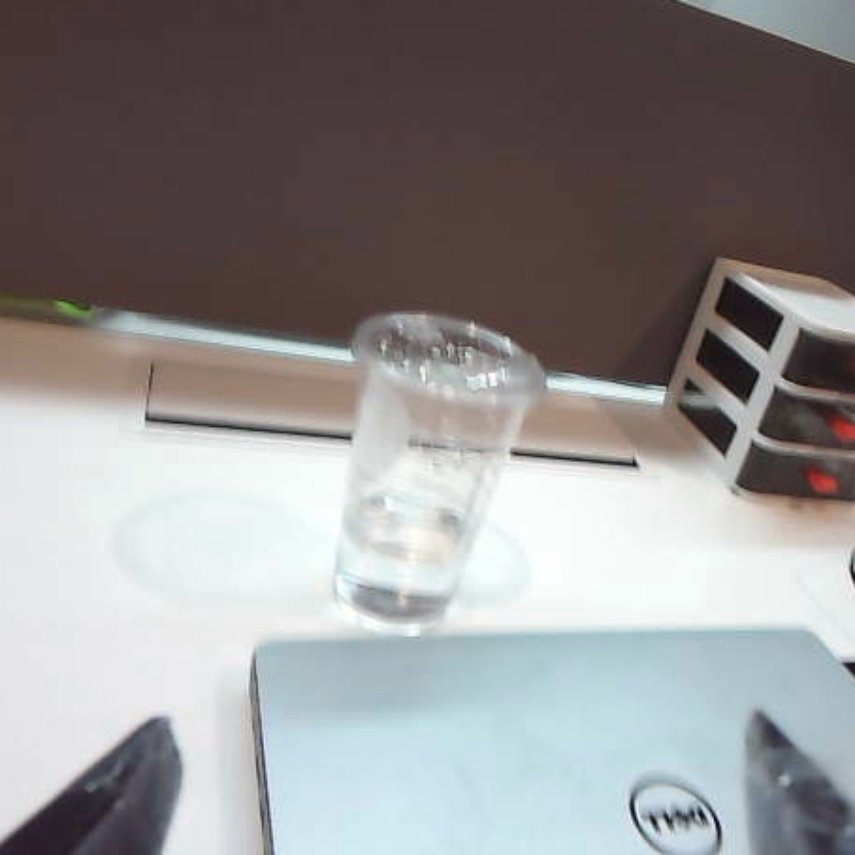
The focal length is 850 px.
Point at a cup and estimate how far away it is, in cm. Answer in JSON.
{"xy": [428, 469], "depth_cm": 39.7}
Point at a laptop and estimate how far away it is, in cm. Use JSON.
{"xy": [582, 744], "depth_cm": 37.7}
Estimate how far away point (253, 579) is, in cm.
44.7
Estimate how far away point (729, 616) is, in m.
0.542
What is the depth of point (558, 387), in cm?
81.6
